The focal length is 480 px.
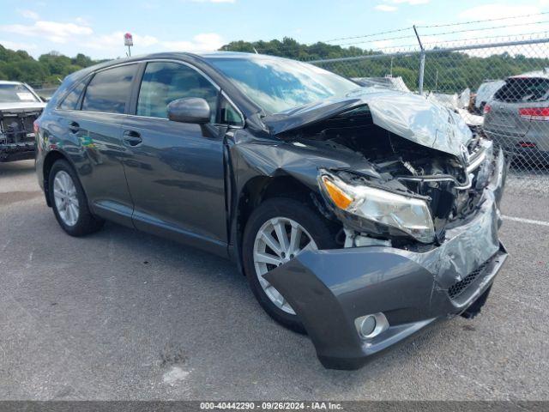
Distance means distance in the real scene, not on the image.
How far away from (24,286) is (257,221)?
211 cm

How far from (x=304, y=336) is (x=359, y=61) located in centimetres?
787

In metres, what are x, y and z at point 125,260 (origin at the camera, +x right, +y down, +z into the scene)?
(-1.30, 0.48, 4.22)

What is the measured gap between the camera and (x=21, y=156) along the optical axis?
8.32 meters

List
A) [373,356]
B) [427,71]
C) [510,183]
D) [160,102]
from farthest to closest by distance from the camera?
[427,71] → [510,183] → [160,102] → [373,356]

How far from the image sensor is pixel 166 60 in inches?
148

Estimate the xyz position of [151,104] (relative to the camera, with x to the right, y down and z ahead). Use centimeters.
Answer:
(-97, -80, 380)

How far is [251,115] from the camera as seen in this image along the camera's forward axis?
3084mm

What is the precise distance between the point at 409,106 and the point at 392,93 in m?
0.34

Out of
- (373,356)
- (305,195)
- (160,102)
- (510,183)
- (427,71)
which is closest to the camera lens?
(373,356)

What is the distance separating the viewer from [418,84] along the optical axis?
8664 millimetres

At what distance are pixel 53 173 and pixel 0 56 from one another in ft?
83.4

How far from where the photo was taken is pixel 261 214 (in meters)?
2.86

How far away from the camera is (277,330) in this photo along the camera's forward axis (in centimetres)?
296

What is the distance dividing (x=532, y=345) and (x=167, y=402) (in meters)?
2.00

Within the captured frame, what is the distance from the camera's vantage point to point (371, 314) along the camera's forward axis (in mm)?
2252

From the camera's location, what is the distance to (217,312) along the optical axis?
3.24 metres

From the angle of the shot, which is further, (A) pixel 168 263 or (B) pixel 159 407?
(A) pixel 168 263

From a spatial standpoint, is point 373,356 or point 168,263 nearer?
point 373,356

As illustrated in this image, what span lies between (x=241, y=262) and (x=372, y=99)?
131 cm

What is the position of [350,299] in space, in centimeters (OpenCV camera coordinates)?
(35, 43, 220)

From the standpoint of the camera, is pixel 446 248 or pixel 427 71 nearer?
pixel 446 248

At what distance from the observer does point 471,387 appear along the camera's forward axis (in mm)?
2371
